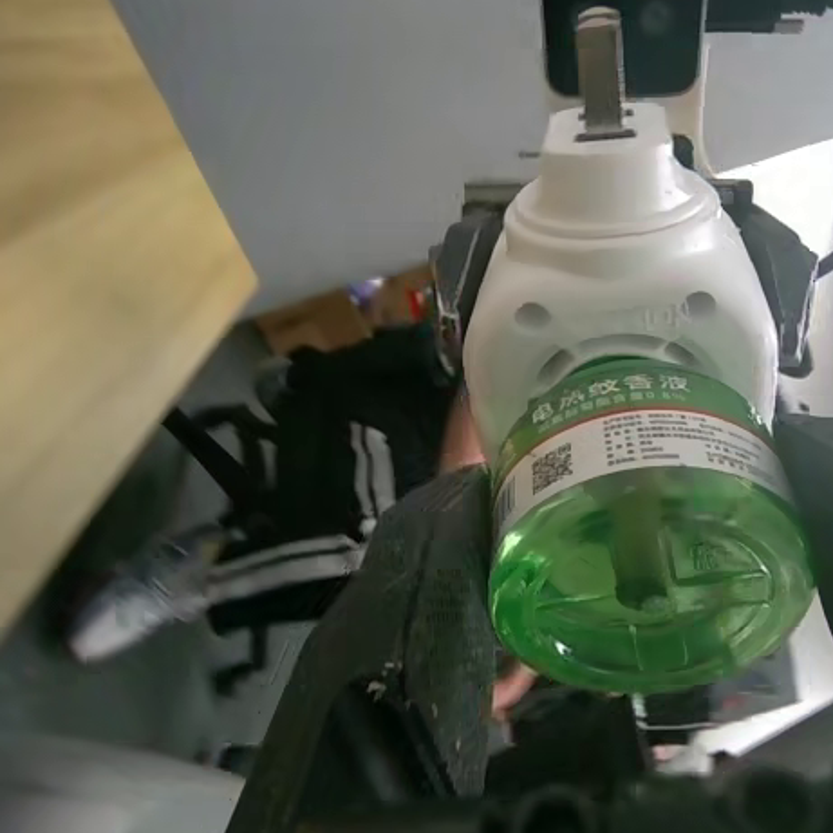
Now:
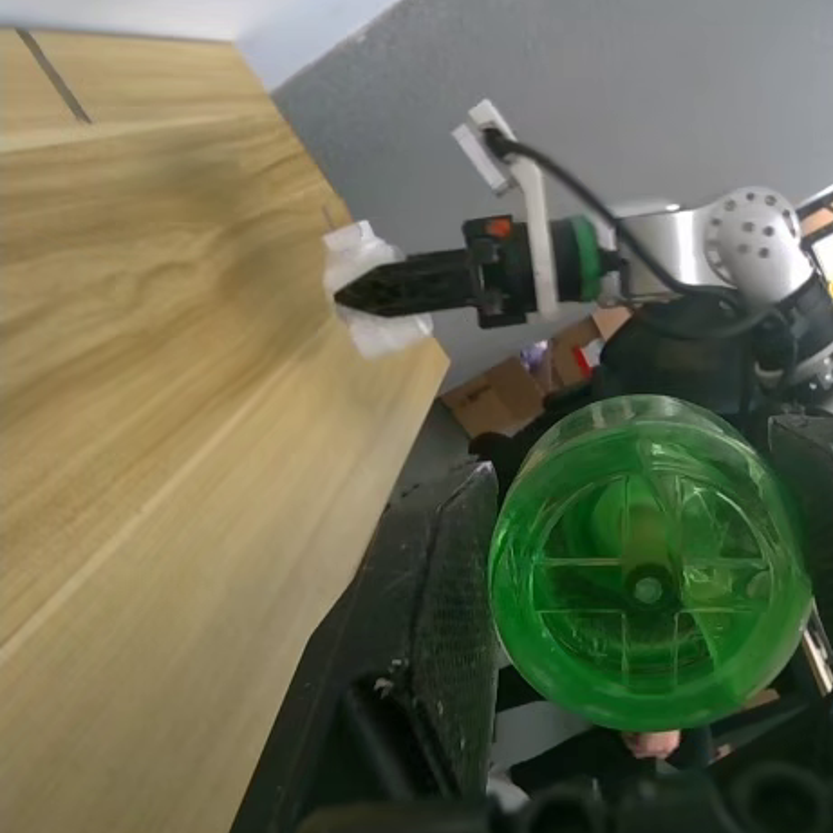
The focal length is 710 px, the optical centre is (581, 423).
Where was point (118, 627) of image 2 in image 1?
out of view
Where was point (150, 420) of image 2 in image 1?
out of view
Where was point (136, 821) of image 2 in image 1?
out of view
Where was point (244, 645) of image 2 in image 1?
out of view
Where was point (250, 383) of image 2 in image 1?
out of view
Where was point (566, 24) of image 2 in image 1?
out of view
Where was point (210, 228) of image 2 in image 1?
out of view
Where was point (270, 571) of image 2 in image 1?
out of view
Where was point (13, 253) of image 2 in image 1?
out of view
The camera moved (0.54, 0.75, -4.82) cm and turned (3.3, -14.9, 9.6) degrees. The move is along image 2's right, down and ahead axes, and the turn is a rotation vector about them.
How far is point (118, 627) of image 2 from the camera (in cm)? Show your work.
Match in image 1: out of view, so can't triangulate
Estimated depth ≈ 27.7 cm
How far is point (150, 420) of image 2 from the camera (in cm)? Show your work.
Match in image 1: out of view, so can't triangulate
Estimated depth ≈ 32.7 cm
